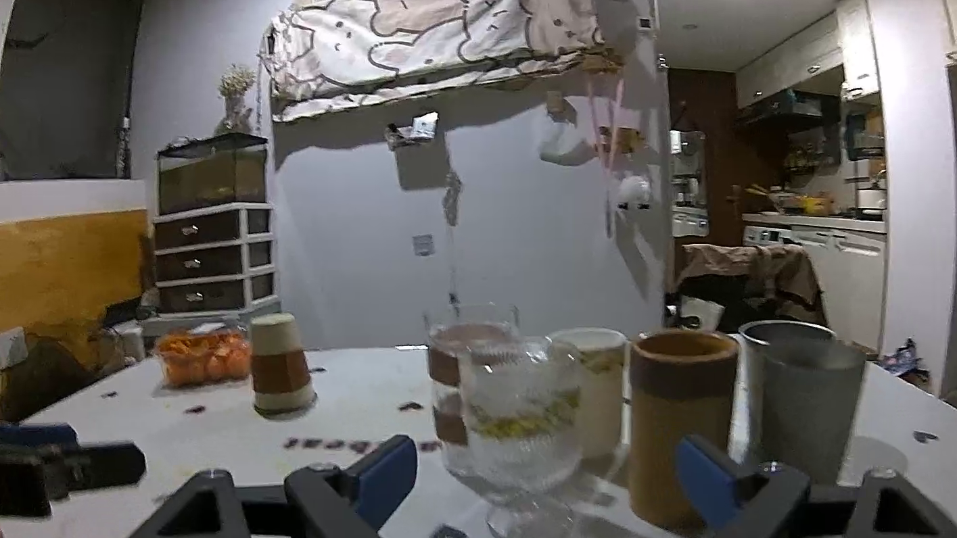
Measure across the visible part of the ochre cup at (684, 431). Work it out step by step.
Real size ≈ 6.3 cm
Edges: (630, 428), (729, 435)
Apparent size = √((729 − 630)² + (435 − 428)²) = 99 px
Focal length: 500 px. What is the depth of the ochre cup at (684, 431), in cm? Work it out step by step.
Depth = focal length × real size ÷ apparent size = 500 × 6.3 ÷ 99 = 31.8 cm
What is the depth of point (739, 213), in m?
3.414
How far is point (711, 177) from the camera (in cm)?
340.0
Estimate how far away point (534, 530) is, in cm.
31.6
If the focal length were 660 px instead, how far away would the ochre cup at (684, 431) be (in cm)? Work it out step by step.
Depth = focal length × real size ÷ apparent size = 660 × 6.3 ÷ 99 = 42.0 cm
